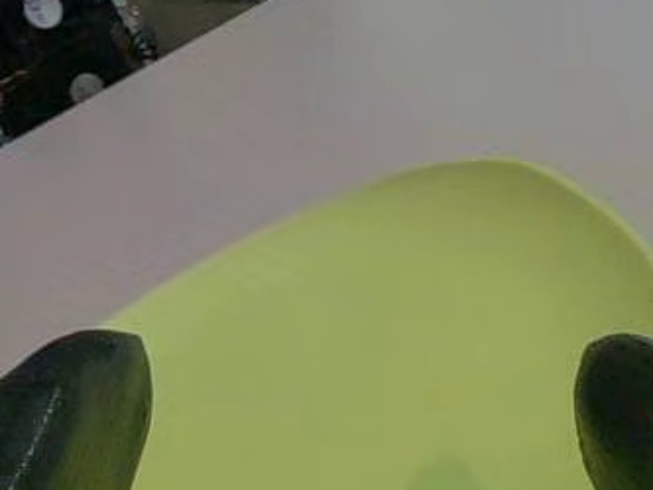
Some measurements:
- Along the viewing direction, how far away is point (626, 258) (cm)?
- 22.4 cm.
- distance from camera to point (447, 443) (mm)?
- 196 mm.
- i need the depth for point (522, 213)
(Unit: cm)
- 26.4 cm.
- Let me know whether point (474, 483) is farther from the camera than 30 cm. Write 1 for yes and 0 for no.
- 0
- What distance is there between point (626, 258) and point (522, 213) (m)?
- 0.047 m.
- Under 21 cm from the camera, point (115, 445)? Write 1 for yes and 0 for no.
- 1
